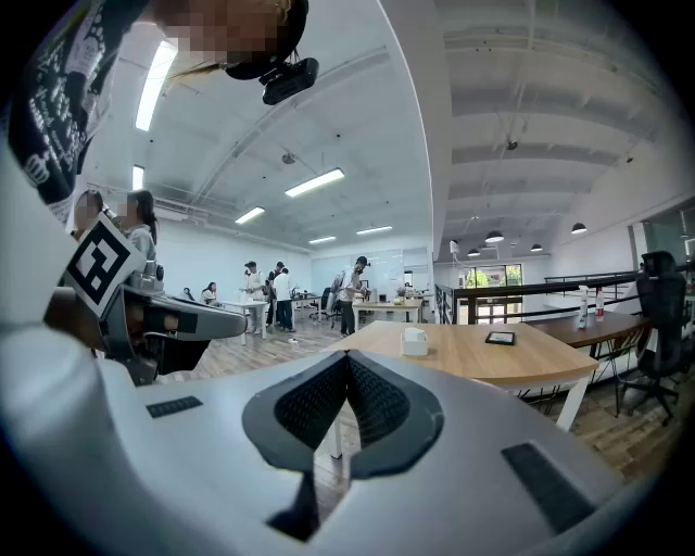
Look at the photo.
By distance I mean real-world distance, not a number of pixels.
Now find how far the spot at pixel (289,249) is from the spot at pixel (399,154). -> ~524.6 cm
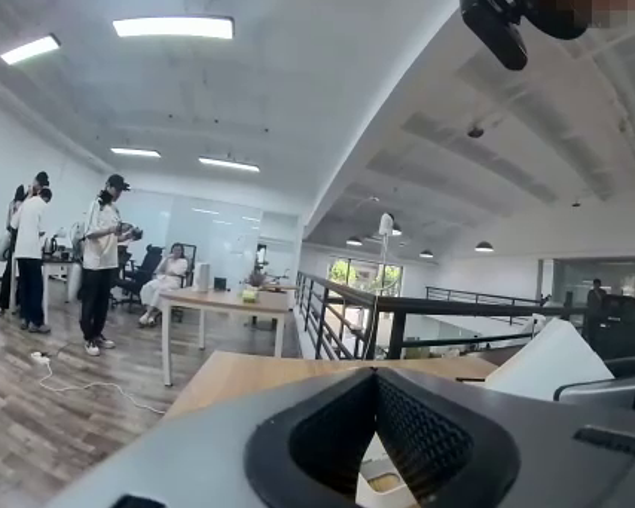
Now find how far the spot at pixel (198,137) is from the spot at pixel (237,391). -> ~557.4 cm
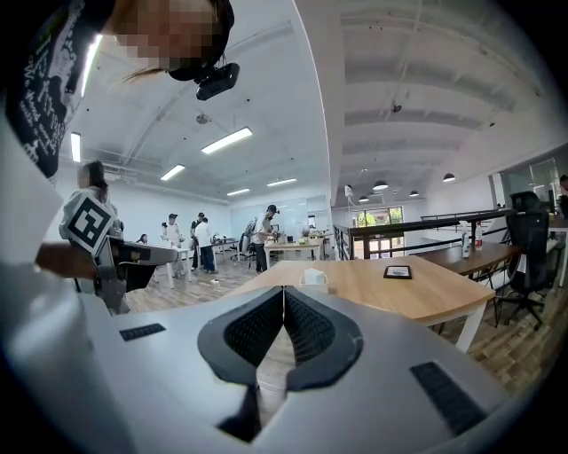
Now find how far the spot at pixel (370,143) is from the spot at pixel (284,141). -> ~274.7 cm
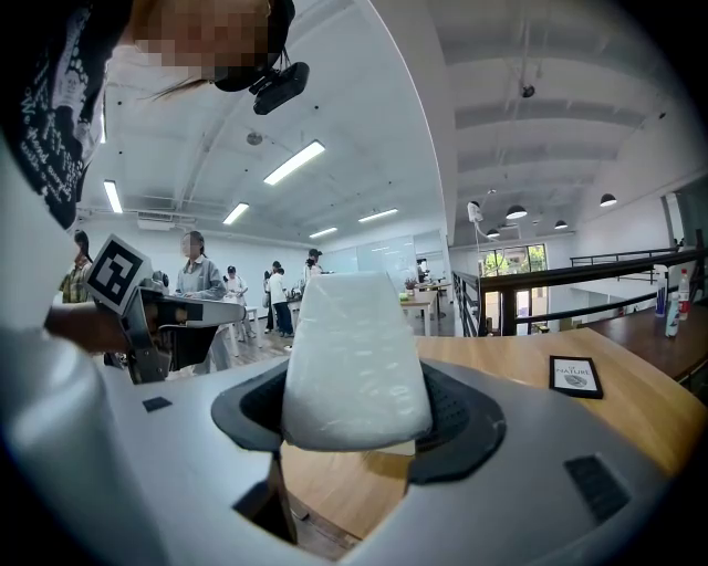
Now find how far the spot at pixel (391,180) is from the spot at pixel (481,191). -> ~283.7 cm
